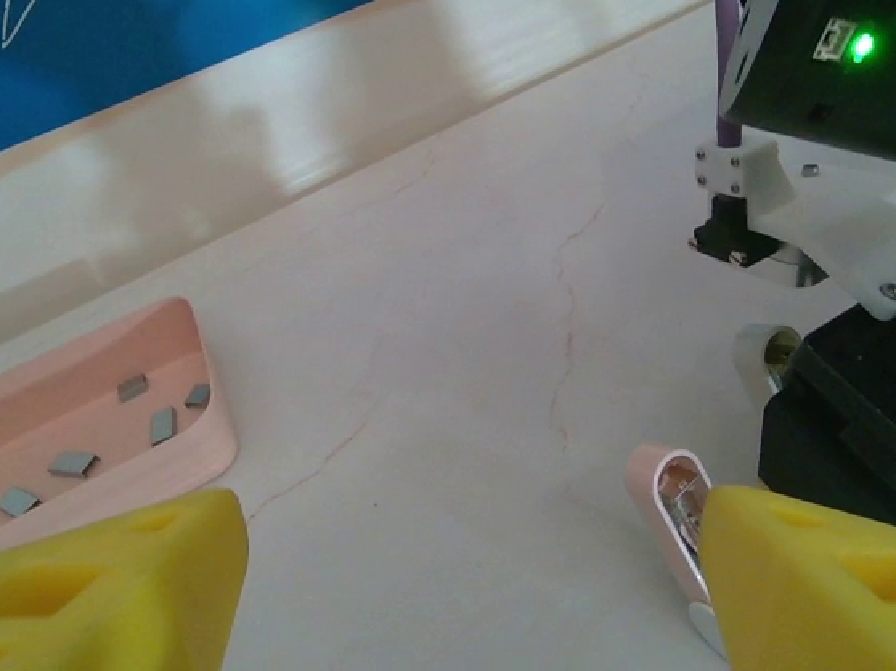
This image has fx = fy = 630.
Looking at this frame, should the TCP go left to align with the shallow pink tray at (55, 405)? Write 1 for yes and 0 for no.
1
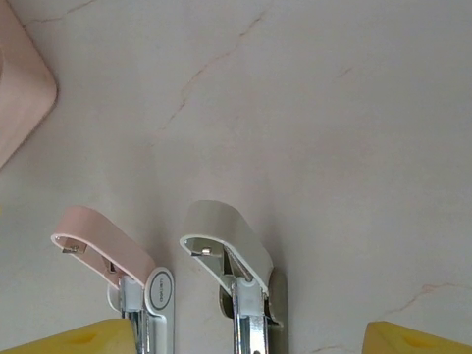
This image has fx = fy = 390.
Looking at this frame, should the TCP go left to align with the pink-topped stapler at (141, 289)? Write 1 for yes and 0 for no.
1
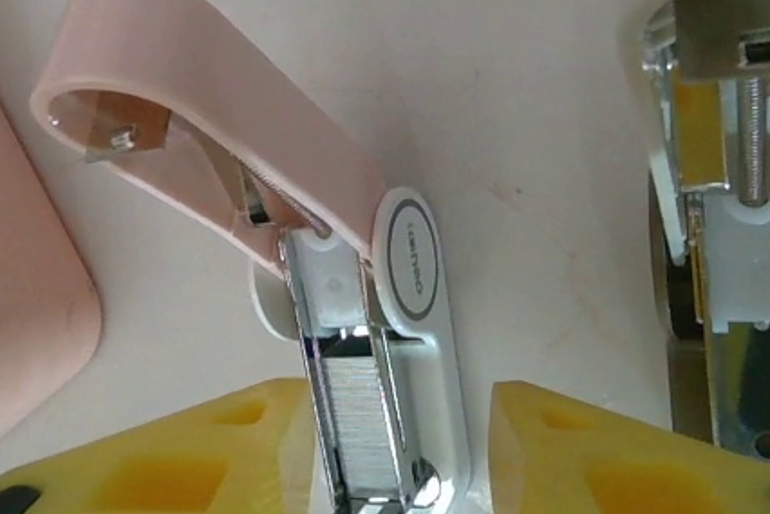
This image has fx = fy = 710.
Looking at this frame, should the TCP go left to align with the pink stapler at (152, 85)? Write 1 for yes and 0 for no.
1
